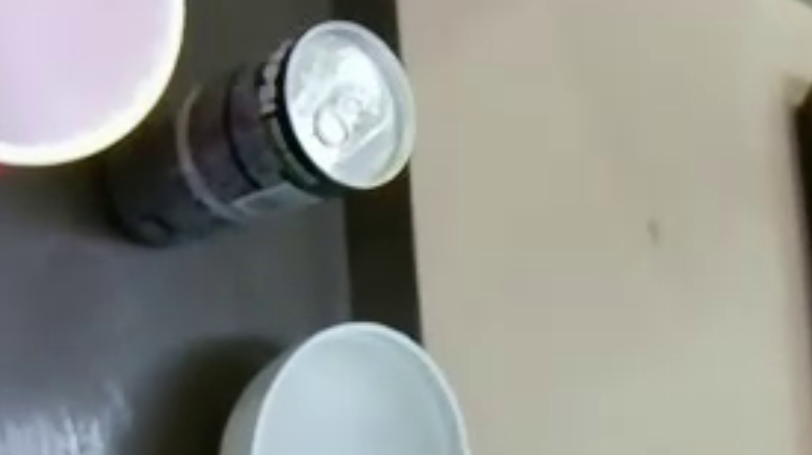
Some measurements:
- To get the cup out of the picture by the longest sideways route, do I slide it right or left? Format: JSON
- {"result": "right"}
- Of left or right, which half of the picture lacks the cup? Format: JSON
- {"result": "right"}
